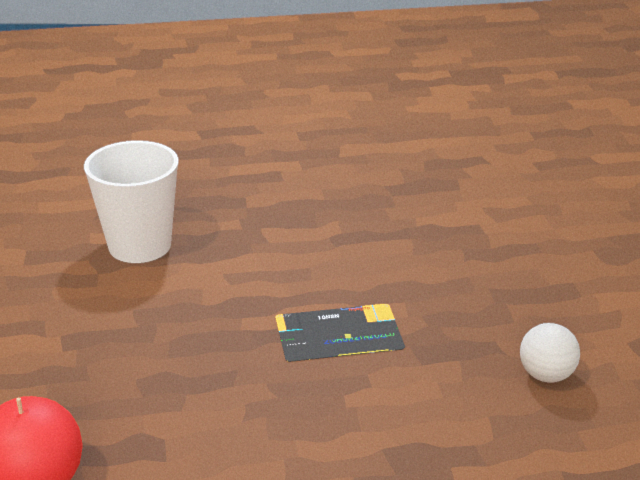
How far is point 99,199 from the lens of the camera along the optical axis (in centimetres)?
78.6

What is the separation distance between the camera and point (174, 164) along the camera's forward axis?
31.28 inches

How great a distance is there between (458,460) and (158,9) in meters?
3.31

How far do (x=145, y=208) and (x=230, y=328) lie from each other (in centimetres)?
11.7

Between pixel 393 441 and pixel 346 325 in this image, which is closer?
pixel 393 441

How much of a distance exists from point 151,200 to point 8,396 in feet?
0.60

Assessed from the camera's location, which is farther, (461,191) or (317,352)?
(461,191)

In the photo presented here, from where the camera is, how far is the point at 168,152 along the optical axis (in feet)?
2.67

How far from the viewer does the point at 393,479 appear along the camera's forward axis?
2.055ft

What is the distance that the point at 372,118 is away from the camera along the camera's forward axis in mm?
1035

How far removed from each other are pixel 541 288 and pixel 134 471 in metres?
0.34

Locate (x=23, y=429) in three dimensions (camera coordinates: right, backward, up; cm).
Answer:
(-16.7, -58.1, -10.7)

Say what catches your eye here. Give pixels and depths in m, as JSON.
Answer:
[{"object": "ball", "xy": [550, 352], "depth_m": 0.678}]

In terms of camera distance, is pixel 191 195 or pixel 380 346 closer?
pixel 380 346

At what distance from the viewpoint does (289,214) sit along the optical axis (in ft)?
2.89

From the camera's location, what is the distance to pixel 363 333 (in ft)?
2.44

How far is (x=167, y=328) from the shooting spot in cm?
74.8

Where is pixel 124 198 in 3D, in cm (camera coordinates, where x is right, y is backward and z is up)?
(-14.7, -77.4, 3.1)
